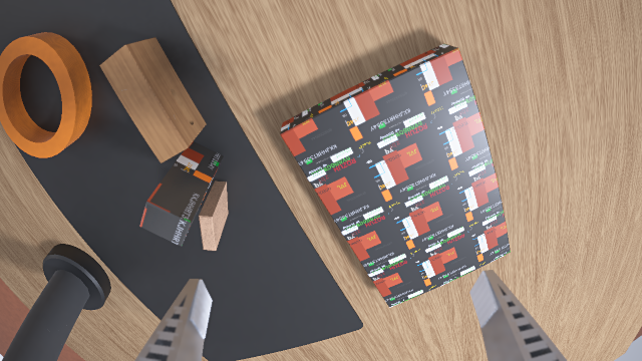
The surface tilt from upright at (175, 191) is 0°.
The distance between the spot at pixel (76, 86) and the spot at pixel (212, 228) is 15.1 centimetres.
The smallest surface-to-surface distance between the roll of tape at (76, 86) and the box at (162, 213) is 9.3 centimetres.
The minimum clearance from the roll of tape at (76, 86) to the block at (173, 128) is 4.5 centimetres.
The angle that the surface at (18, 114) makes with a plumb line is 0°.
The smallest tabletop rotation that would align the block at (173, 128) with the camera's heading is 21°.
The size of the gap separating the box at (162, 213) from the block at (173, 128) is 0.5 centimetres.
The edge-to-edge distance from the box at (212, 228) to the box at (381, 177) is 6.4 centimetres.
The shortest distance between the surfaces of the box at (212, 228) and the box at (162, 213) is 0.4 centimetres.
